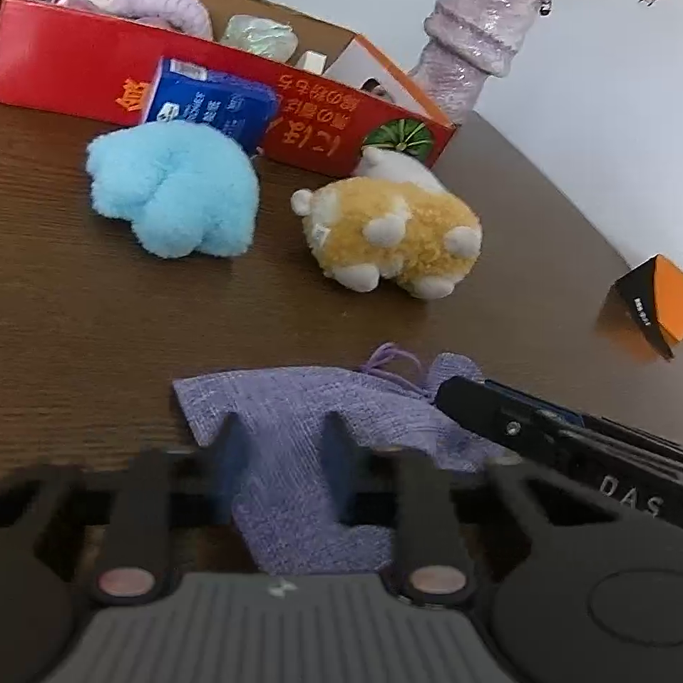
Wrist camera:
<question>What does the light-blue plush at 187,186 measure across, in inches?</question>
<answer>I'd say 3.1 inches.</answer>
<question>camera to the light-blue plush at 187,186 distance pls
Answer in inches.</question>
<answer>Its depth is about 9.2 inches.</answer>
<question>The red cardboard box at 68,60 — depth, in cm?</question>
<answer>That's 26.6 centimetres.</answer>
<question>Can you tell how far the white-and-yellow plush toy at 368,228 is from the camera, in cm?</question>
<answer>It's 25.2 centimetres away.</answer>
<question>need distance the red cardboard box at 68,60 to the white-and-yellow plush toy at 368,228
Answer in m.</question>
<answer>It comes to 0.193 metres.</answer>
